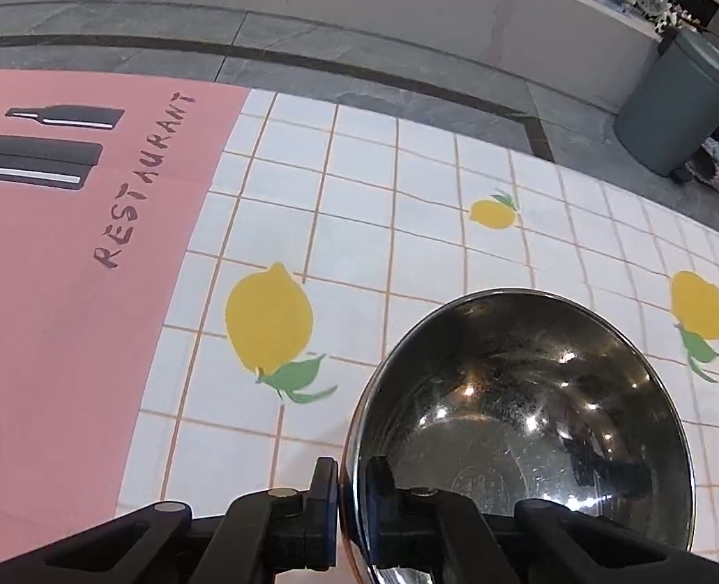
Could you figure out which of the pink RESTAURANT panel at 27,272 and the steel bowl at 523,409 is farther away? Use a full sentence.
Of the pink RESTAURANT panel at 27,272 and the steel bowl at 523,409, the one sitting further away is the pink RESTAURANT panel.
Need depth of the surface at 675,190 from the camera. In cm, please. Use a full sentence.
The z-distance from the camera to the surface at 675,190 is 126.2 cm.
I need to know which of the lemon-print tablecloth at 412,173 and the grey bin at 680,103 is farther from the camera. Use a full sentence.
Of the lemon-print tablecloth at 412,173 and the grey bin at 680,103, the one with the larger depth is the grey bin.
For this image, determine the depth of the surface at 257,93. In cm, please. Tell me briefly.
The depth at the surface at 257,93 is 37.7 cm.
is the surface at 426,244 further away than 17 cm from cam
Yes
